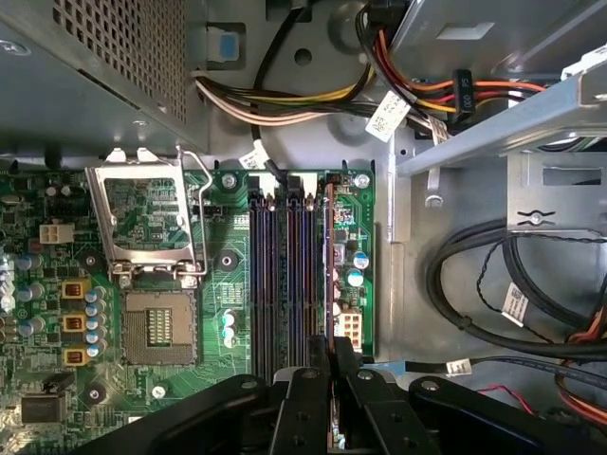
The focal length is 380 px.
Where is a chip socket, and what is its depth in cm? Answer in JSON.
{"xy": [158, 319], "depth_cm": 20.4}
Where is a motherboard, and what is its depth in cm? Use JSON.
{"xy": [110, 338], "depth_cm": 20.5}
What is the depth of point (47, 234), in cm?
19.4
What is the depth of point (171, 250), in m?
0.197
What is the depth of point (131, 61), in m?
0.115
